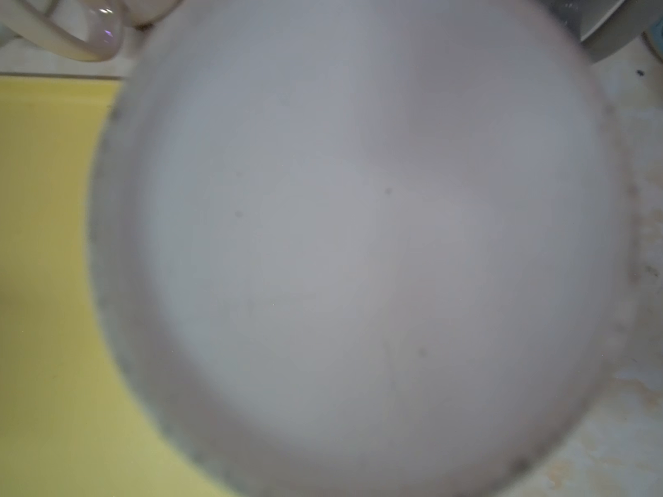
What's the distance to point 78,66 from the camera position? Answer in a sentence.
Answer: Point 78,66 has a depth from the camera of 19 cm.
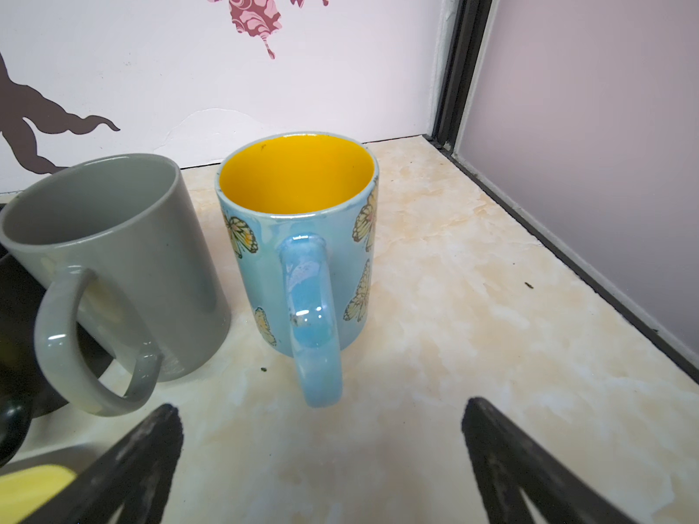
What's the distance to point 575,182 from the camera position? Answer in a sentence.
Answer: Point 575,182 has a depth from the camera of 33 cm.
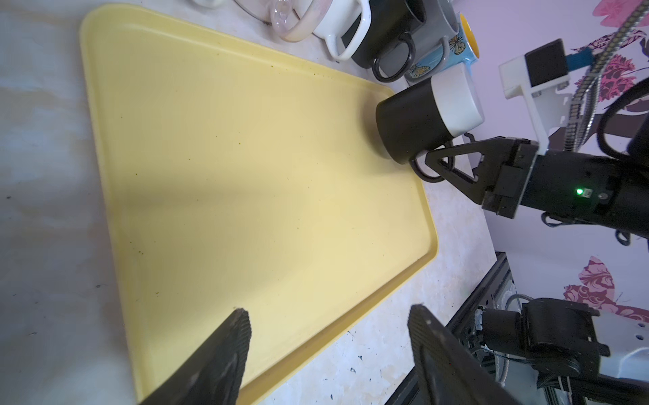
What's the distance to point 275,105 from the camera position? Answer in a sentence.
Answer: Point 275,105 has a depth from the camera of 23 cm.
